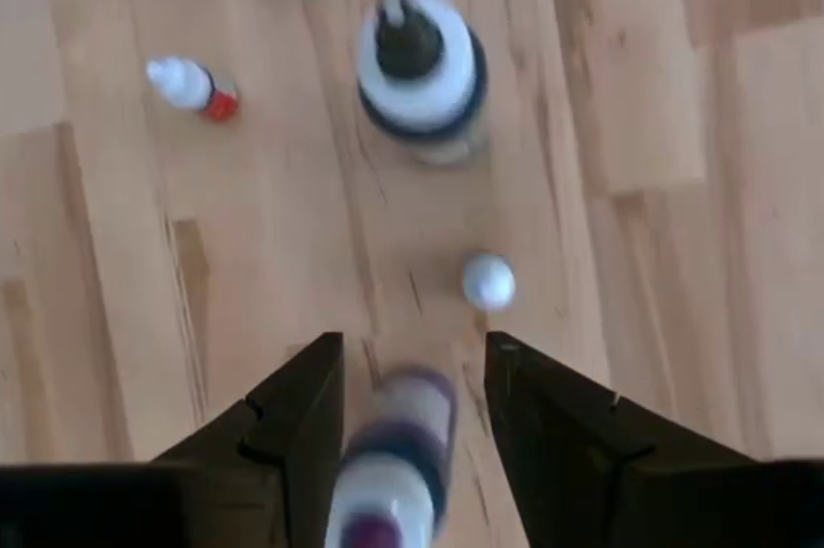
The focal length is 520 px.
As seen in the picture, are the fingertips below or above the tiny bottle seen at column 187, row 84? below
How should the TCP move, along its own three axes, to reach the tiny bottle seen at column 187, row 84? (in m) left by 0.078 m, then up by 0.050 m, then forward by 0.108 m
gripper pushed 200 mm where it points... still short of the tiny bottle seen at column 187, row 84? no
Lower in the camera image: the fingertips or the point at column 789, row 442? the point at column 789, row 442
